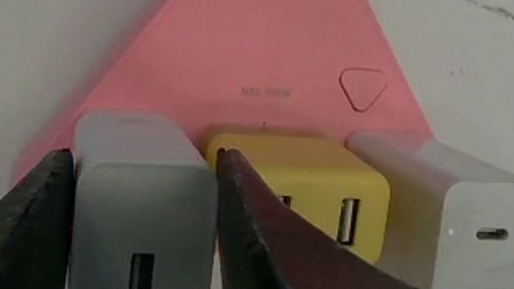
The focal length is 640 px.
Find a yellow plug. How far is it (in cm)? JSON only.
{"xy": [296, 183], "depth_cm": 15.9}
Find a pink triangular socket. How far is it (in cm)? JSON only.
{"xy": [263, 12], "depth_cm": 20.6}
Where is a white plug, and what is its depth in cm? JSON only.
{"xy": [459, 216], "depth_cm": 15.0}
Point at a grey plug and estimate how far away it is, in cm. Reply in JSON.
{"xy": [137, 273], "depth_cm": 13.0}
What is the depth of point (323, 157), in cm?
17.4
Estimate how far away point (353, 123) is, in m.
0.21
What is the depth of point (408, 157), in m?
0.17
